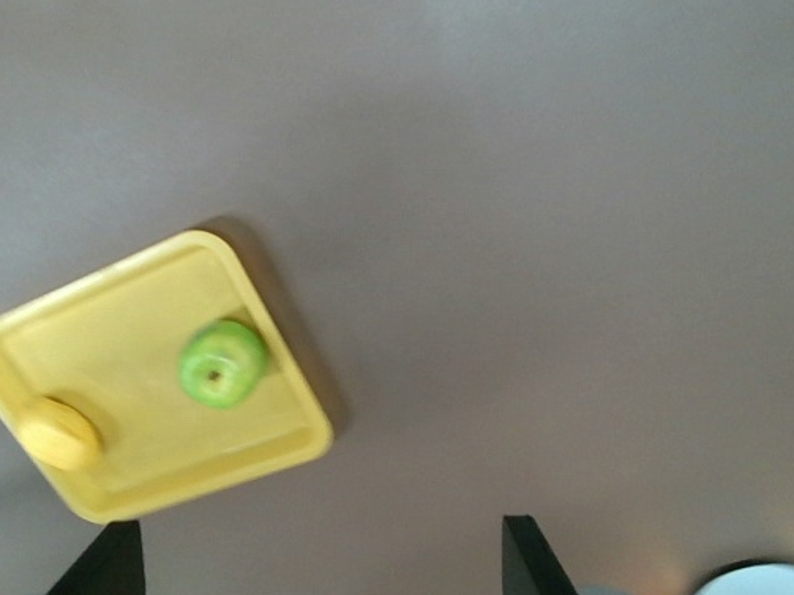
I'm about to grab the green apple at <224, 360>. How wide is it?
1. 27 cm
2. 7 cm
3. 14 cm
2. 7 cm

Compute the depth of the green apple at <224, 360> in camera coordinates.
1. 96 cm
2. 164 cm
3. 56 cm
3. 56 cm

